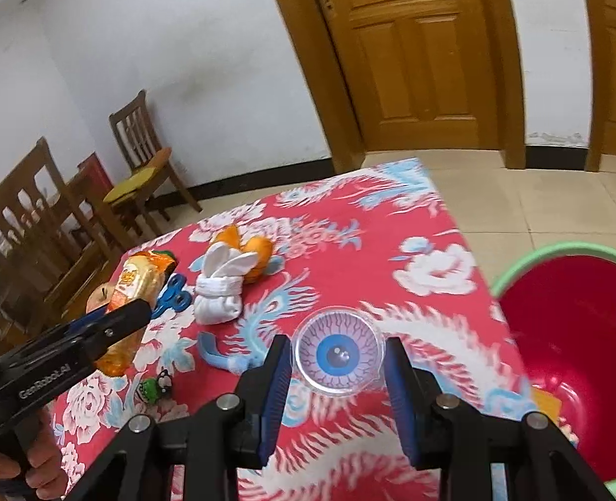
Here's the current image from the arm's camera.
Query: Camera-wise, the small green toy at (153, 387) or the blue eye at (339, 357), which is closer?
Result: blue eye
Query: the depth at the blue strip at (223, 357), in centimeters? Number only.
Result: 24.1
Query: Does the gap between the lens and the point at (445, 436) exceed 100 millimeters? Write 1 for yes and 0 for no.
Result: 0
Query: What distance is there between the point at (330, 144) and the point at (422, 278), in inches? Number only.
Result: 54.8
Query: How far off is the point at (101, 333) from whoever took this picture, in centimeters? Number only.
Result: 14.4
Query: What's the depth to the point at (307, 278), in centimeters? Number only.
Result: 30.1
